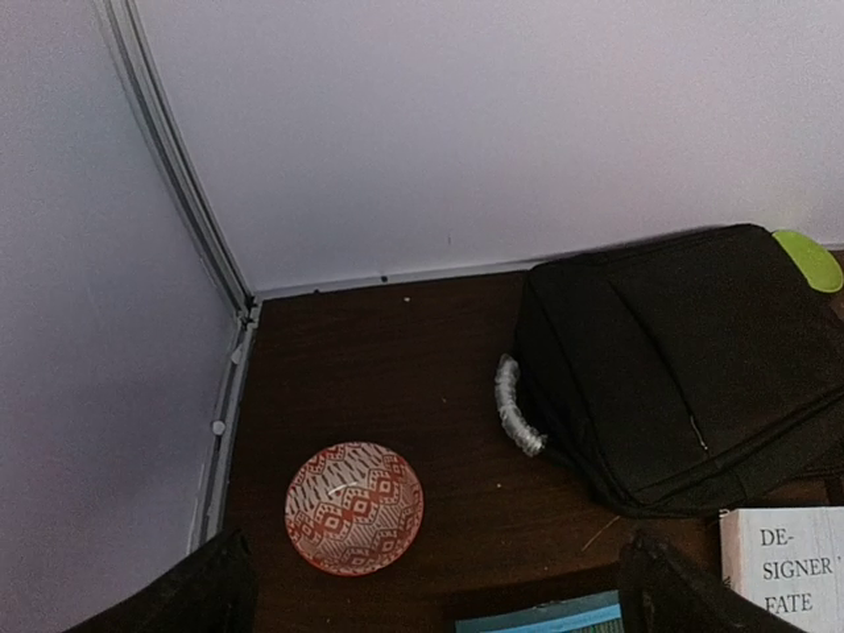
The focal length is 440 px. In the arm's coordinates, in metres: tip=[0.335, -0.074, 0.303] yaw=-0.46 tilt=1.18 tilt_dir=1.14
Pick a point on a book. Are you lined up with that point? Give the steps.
Book: pixel (781, 553)
Where the gripper would land if lowered straight down: below the image
Error right in the image: about 0.288 m
Error up in the image: about 0.021 m
Image right, in the arm's axes = (cos(yaw), sin(yaw)) = (cos(-0.46), sin(-0.46)) = (0.896, -0.444)
Image up, in the arm's axes = (-sin(yaw), cos(yaw)) = (0.444, 0.896)
Move = error right * image right + error up * image up = 0.288 * (0.896, -0.444) + 0.021 * (0.444, 0.896) = (0.267, -0.109) m
Target = tip + move = (0.335, -0.074) + (0.267, -0.109) = (0.602, -0.183) m
Length of the move = sqrt(0.267^2 + (-0.109)^2) = 0.288 m
Lined up (within 0.02 m)? 0.288 >= 0.02, so no
